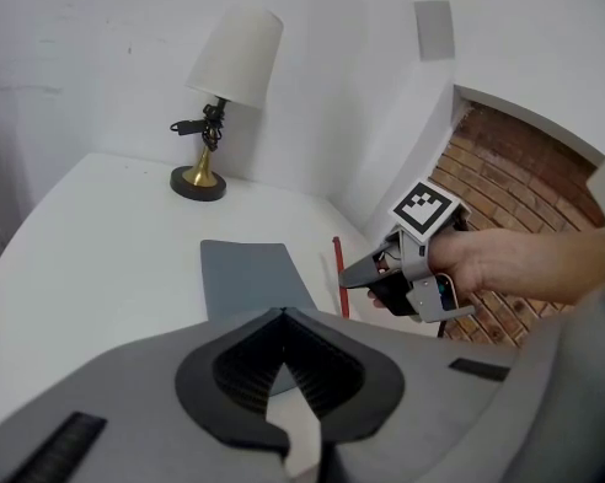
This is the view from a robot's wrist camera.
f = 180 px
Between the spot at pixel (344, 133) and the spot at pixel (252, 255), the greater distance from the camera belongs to the spot at pixel (344, 133).
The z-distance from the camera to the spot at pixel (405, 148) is 0.60 metres.
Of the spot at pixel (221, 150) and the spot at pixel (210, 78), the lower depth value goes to the spot at pixel (210, 78).
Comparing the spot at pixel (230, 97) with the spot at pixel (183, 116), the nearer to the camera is the spot at pixel (230, 97).
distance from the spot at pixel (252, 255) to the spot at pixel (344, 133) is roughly 0.55 metres
